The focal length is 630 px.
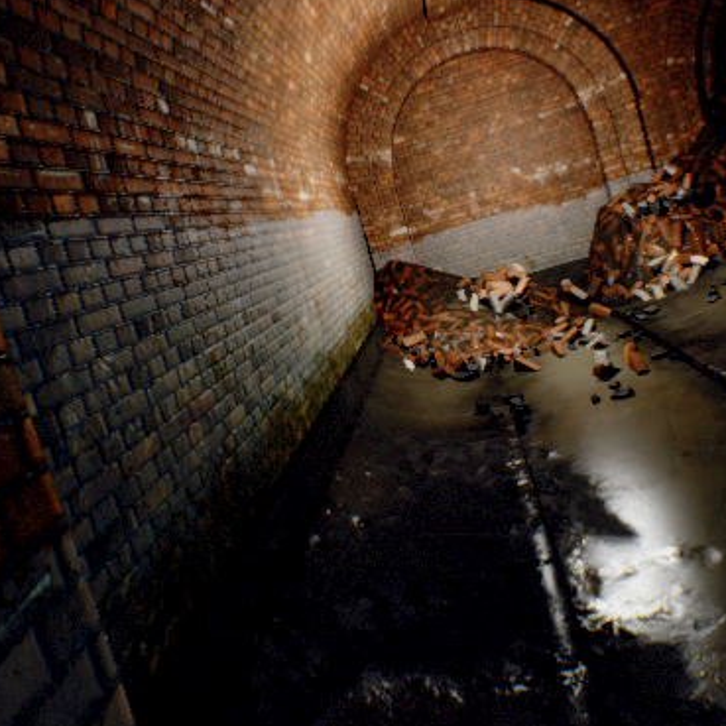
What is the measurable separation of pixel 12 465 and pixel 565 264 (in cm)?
974

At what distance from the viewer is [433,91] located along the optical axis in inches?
373

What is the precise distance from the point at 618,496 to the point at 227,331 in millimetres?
2568

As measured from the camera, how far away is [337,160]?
8.66 m

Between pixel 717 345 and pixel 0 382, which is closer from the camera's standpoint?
pixel 0 382

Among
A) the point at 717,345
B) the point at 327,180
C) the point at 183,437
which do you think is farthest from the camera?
the point at 327,180

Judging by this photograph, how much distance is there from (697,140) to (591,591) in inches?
316

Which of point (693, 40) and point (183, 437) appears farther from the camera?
point (693, 40)

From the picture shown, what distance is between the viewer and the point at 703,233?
769cm

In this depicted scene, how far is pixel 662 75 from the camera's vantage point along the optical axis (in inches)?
341

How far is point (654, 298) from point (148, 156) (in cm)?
659

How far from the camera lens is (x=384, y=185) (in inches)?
382

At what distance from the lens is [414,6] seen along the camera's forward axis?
8.16 meters

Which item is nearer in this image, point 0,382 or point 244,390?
point 0,382

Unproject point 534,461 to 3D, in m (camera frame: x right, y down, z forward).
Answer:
(1.29, 0.70, 4.79)

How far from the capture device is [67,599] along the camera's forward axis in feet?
3.53

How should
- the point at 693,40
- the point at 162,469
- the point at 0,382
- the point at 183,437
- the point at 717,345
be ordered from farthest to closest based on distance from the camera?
the point at 693,40 > the point at 717,345 > the point at 183,437 > the point at 162,469 > the point at 0,382

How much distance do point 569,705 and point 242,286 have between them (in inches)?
112

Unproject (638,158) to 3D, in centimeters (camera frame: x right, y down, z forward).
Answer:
(417, -310, 892)

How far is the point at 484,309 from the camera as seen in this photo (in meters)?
8.56

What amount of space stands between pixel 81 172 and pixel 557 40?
329 inches

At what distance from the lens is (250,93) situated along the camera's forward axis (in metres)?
4.87

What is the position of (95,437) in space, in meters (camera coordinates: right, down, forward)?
(-0.94, 0.24, 2.37)
